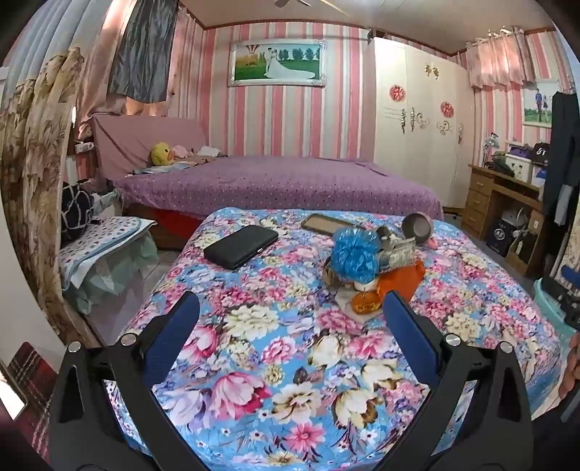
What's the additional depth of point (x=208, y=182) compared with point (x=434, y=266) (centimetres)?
approx. 78.2cm
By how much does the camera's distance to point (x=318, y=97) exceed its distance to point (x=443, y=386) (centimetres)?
approx. 255.2cm
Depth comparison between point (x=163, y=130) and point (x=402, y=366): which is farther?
point (x=163, y=130)
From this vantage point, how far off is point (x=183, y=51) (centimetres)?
approx. 185.6cm
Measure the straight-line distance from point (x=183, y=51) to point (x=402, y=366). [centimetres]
approx. 322.8cm
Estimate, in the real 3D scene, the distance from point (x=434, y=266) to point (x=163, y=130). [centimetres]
approx. 238.1cm
